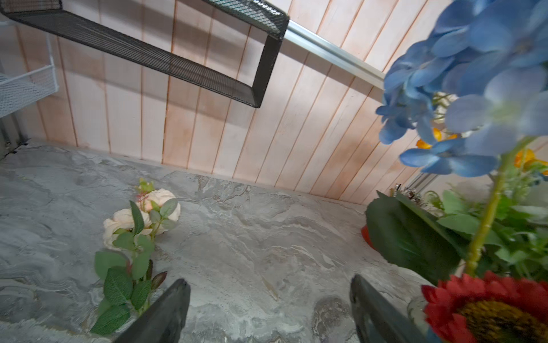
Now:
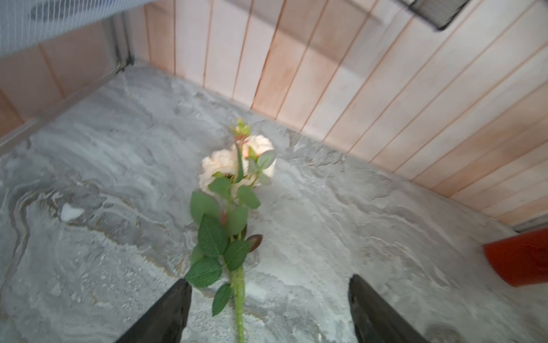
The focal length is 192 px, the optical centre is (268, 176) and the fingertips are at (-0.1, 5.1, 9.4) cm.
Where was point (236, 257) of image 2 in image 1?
[140, 297]
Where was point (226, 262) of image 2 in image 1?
[133, 304]
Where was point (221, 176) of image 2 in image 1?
[123, 231]
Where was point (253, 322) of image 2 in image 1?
out of view
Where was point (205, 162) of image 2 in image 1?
[107, 223]
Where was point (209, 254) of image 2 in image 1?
[115, 303]
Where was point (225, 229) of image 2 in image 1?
[129, 276]
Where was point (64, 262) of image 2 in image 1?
out of view
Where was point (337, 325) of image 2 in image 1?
[241, 325]
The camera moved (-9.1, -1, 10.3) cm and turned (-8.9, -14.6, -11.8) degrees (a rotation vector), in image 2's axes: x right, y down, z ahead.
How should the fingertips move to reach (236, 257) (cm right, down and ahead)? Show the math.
Match in image 1: (140, 297)
Lens distortion: small
With the camera's turn undone = (140, 297) rotated by (8.9, 14.6, 11.8) degrees = (193, 229)
Disparity in x = 193 - 236 = -43 px
Pixels from centre = 193 - 268 = -75 px
Depth = (focal length * move right - pixels from centre * move ahead) / disparity = (192 * (-9.1) - (-75) * 10.3) / (-43) = (-1747.2 - (-772.5)) / (-43) = -974.7 / (-43) = 22.7 cm
Right of the camera ≈ -3.8 cm
Down from the camera ≈ 8.9 cm
Offset = (right, down, depth) - fingertips = (-3.8, 8.9, 22.7) - (-0.1, 5.1, 9.4) = (-3.7, 3.8, 13.3) cm
Would closing now pinch that exact spot? no
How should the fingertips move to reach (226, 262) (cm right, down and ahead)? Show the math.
Match in image 1: (133, 304)
Lens distortion: small
With the camera's turn undone = (133, 304) rotated by (8.9, 14.6, 11.8) degrees = (187, 232)
Disparity in x = 187 - 226 = -39 px
Pixels from centre = 187 - 268 = -81 px
Depth = (focal length * move right - pixels from centre * move ahead) / disparity = (192 * (-9.1) - (-81) * 10.3) / (-39) = (-1747.2 - (-834.3)) / (-39) = -912.9 / (-39) = 23.4 cm
Right of the camera ≈ -5.1 cm
Down from the camera ≈ 9.7 cm
Offset = (right, down, depth) - fingertips = (-5.1, 9.7, 23.4) - (-0.1, 5.1, 9.4) = (-5.0, 4.6, 14.0) cm
Would closing now pinch that exact spot? no
